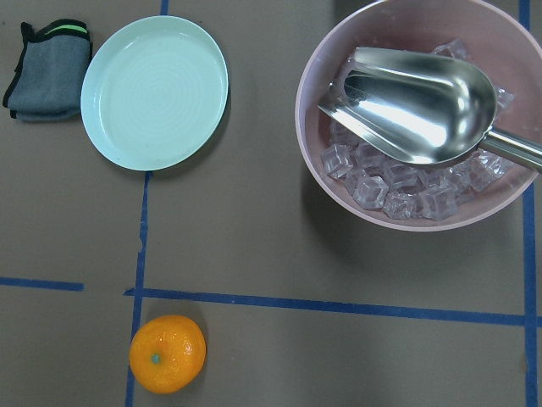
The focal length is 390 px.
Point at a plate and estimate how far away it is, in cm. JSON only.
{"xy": [155, 91], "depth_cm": 47.5}
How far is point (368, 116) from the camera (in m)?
0.352
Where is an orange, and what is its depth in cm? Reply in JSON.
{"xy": [168, 351], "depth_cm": 38.2}
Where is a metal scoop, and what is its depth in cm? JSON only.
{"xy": [424, 108], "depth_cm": 33.4}
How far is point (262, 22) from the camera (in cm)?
45.9
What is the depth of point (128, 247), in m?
0.461
